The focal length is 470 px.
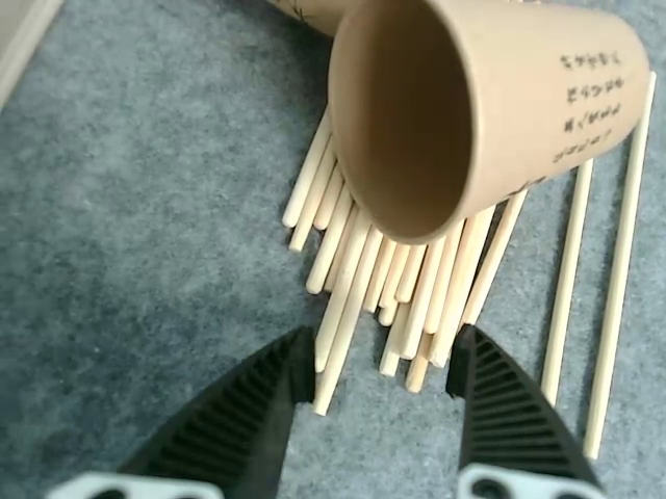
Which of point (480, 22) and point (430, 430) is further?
point (430, 430)

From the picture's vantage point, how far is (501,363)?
0.11 meters

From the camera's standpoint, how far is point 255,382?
10.6 cm

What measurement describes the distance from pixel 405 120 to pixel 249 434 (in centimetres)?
13.1

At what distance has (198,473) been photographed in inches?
3.19

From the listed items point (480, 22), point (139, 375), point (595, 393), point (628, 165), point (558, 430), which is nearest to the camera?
point (558, 430)

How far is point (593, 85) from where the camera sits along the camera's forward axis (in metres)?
0.14

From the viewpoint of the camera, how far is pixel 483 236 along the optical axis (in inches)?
7.35

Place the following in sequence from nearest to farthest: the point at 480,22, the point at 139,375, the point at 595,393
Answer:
1. the point at 480,22
2. the point at 139,375
3. the point at 595,393

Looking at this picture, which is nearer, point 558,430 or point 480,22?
point 558,430

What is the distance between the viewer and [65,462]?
0.438 ft

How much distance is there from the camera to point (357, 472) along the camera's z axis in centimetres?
15.3

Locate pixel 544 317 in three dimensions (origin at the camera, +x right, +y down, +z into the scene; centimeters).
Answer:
(8.2, 2.7, 19.1)

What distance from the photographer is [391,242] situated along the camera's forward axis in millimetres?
172

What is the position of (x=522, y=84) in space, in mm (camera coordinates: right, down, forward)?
(46, -42, 120)

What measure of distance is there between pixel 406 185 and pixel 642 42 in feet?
0.66

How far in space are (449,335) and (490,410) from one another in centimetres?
7.4

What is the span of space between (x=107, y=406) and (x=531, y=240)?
0.17m

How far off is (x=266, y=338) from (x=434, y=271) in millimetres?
65

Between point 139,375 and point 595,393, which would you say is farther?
point 595,393

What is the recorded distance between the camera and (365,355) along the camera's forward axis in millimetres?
166

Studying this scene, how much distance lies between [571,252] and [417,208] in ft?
0.28

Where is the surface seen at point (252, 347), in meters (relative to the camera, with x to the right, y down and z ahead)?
(-0.030, 0.033, 0.157)
